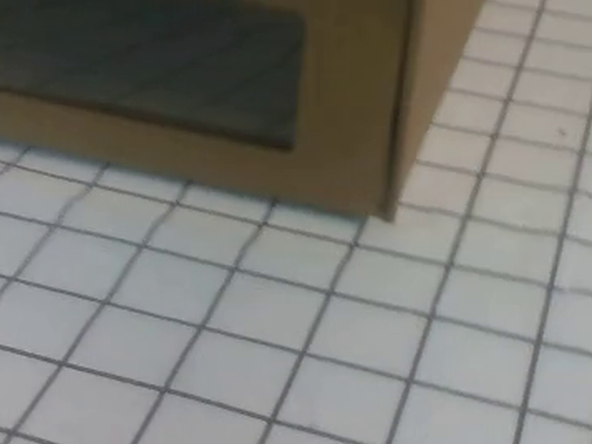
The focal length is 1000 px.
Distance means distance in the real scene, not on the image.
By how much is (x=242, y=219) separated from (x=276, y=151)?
0.039 meters

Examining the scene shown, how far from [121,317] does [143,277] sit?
0.091ft

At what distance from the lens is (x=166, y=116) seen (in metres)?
0.508

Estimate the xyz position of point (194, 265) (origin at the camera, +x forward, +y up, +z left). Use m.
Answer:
(0.478, -0.021, 0.048)

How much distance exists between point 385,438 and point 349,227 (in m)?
0.134

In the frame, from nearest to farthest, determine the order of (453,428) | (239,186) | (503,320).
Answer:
(453,428) → (503,320) → (239,186)

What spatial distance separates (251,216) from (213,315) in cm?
7.4

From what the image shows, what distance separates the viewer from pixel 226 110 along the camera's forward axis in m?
0.493

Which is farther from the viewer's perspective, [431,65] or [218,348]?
[431,65]

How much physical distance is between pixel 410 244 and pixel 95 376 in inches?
6.61

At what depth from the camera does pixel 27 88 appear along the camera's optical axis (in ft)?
1.730

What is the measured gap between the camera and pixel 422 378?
42.5cm

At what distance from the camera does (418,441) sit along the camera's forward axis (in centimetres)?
39.8

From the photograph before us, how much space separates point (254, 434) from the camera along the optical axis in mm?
399

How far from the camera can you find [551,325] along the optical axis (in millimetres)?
452

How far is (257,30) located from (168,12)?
4.5 centimetres

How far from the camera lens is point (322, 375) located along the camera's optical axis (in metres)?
0.425

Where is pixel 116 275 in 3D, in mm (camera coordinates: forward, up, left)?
(471, -26, 85)

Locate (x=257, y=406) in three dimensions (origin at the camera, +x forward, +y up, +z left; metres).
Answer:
(0.410, -0.076, 0.016)

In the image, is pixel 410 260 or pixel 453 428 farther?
pixel 410 260

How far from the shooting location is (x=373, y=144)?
0.476 m

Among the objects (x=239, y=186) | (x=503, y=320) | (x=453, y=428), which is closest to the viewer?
(x=453, y=428)

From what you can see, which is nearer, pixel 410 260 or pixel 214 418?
pixel 214 418
